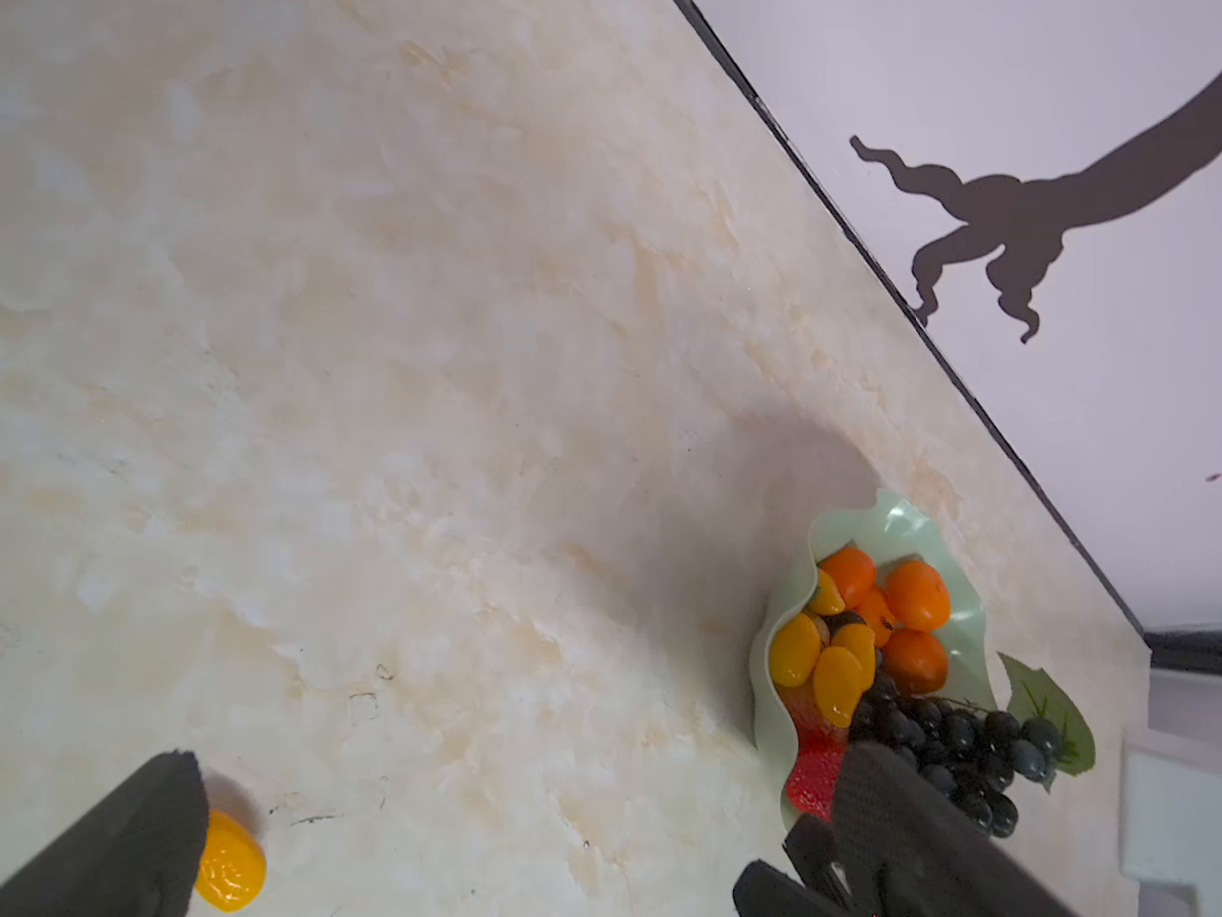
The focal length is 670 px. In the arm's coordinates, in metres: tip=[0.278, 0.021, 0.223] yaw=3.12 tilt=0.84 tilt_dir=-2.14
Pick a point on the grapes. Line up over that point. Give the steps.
Grapes: at (954, 743)
Spot straight below the gripper: (239, 652)
Offset right in the image ≈ 0.409 m
Offset up in the image ≈ -0.069 m
Image right, in the arm's axes = (cos(yaw), sin(yaw)) = (cos(3.12), sin(3.12)) = (-1.000, 0.022)
Image up, in the arm's axes = (-sin(yaw), cos(yaw)) = (-0.022, -1.000)
Move = offset right × image right + offset up × image up = 0.409 × (-1.000, 0.022) + (-0.069) × (-0.022, -1.000) = (-0.407, 0.078) m
Goal = tip + move = (0.278, 0.021) + (-0.407, 0.078) = (-0.129, 0.099) m
Length of the move = √((-0.407)² + 0.078²) = 0.414 m
Lined up to begin with (within 0.02 m)? 0.414 ≥ 0.02, so no
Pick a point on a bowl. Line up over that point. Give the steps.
Bowl: at (884, 524)
Spot straight below the gripper: (239, 652)
Offset right in the image ≈ 0.384 m
Offset up in the image ≈ 0.055 m
Image right, in the arm's axes = (cos(yaw), sin(yaw)) = (cos(3.12), sin(3.12)) = (-1.000, 0.022)
Image up, in the arm's axes = (-sin(yaw), cos(yaw)) = (-0.022, -1.000)
Move = offset right × image right + offset up × image up = 0.384 × (-1.000, 0.022) + 0.055 × (-0.022, -1.000) = (-0.385, -0.047) m
Goal = tip + move = (0.278, 0.021) + (-0.385, -0.047) = (-0.107, -0.026) m
Length of the move = √((-0.385)² + (-0.047)²) = 0.388 m
Lined up to begin with (within 0.02 m)? 0.388 ≥ 0.02, so no
